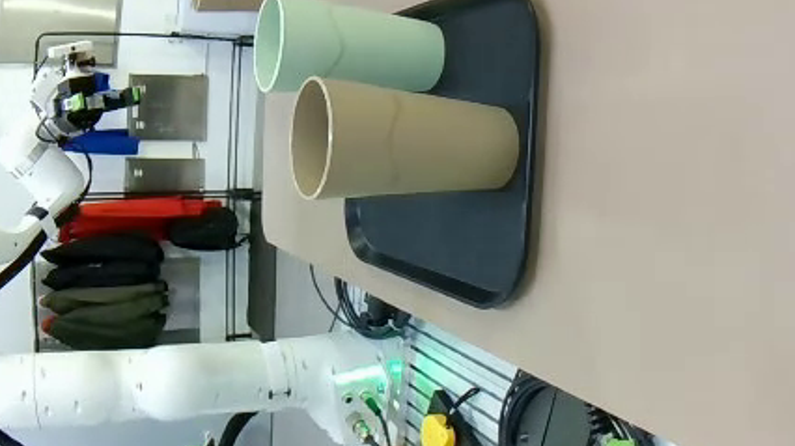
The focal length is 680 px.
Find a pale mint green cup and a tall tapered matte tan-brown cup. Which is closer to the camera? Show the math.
Pale mint green cup: pixel (305, 38), depth ~ 52.0 cm
Tall tapered matte tan-brown cup: pixel (362, 140), depth ~ 43.4 cm
Comparison: 43.4 < 52.0
Answer: tall tapered matte tan-brown cup
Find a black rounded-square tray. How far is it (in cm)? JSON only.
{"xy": [458, 243], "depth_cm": 58.8}
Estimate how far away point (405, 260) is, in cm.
67.5
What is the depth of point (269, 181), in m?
1.12
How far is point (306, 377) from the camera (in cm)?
99.1
